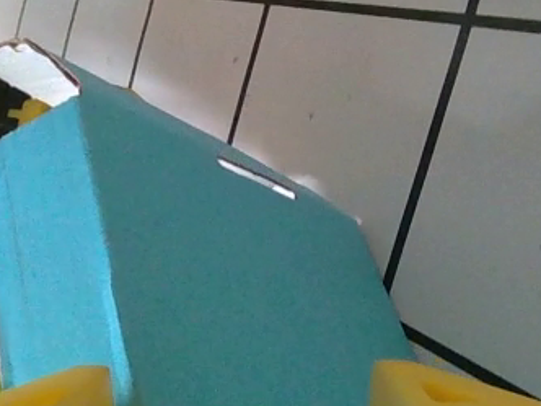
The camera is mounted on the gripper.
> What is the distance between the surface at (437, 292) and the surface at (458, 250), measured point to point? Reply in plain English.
I'd say 15 mm.
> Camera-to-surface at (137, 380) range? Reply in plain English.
It's 97 mm away.
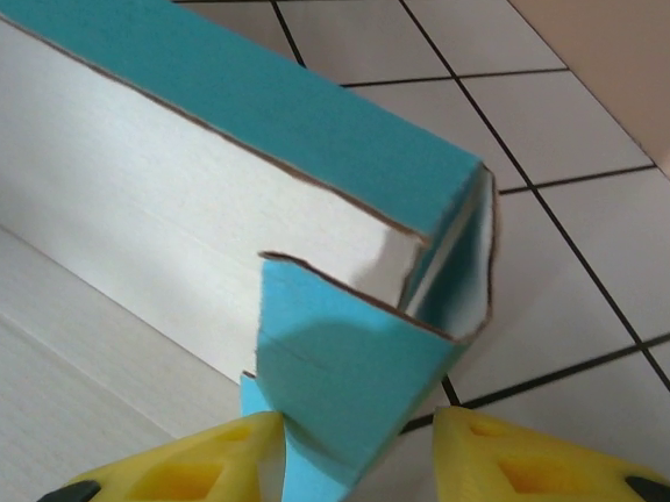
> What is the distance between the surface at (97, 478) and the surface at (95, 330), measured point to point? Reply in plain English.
I'd say 126 mm.
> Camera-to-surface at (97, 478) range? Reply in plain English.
It's 65 mm away.
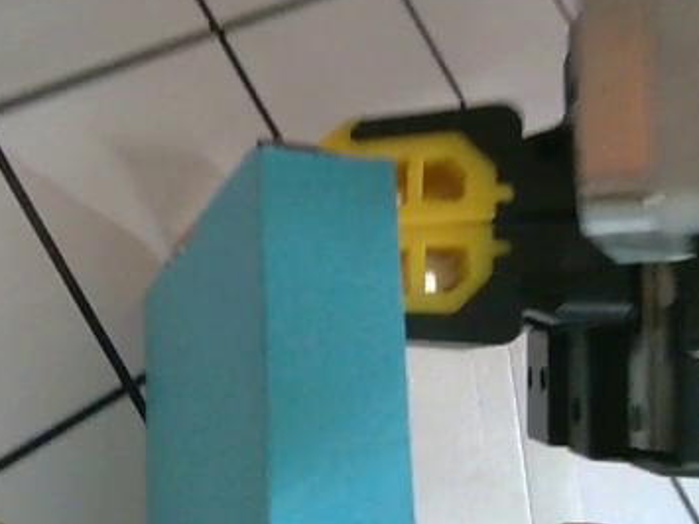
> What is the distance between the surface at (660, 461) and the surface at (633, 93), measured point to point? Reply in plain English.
I'd say 87 mm.
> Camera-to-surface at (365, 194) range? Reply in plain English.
It's 153 mm away.
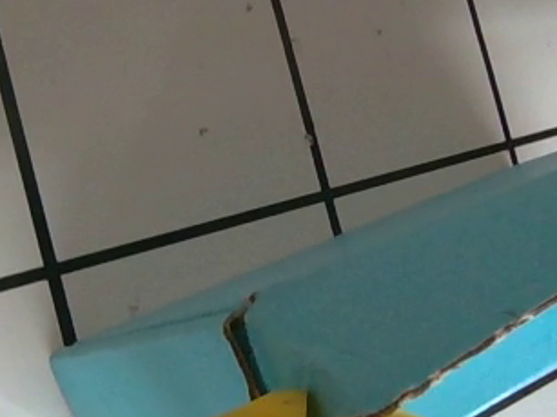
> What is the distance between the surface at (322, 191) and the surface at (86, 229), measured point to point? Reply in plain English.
I'd say 86 mm.
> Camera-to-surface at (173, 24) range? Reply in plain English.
It's 240 mm away.
